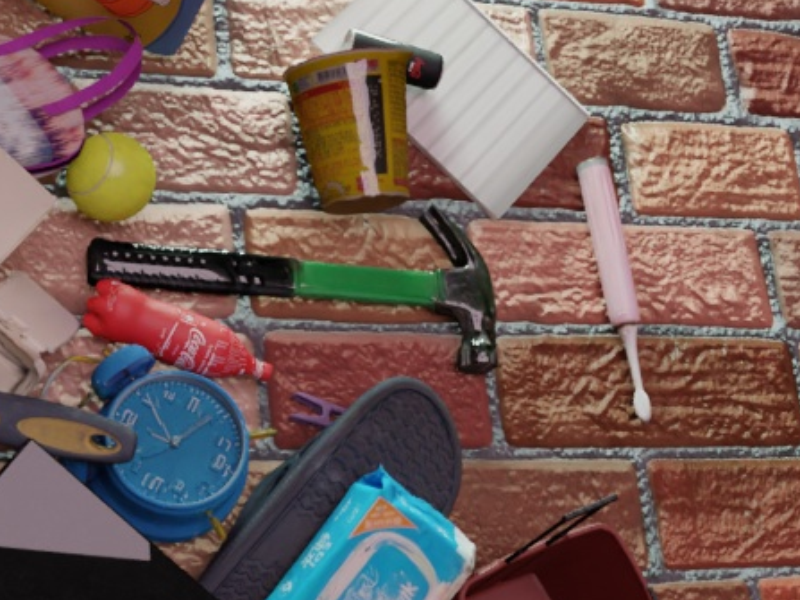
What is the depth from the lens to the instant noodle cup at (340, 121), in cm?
126.8
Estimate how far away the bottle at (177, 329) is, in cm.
118.1
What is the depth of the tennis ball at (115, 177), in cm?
119.5
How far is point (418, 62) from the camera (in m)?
1.307
